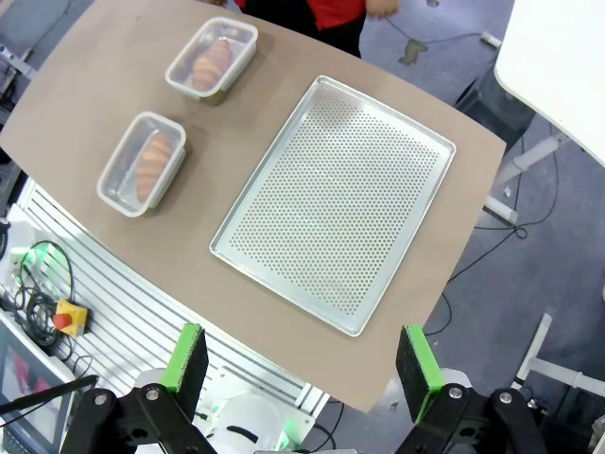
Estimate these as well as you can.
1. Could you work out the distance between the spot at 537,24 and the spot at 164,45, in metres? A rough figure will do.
Around 0.99m.
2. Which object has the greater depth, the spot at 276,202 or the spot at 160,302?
The spot at 160,302.
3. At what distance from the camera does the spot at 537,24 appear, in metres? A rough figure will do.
Around 0.66m.
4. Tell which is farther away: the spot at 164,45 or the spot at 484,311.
The spot at 484,311.
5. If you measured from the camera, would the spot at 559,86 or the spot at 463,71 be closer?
The spot at 559,86.
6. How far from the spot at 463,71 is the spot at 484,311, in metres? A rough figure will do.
Around 1.26m.
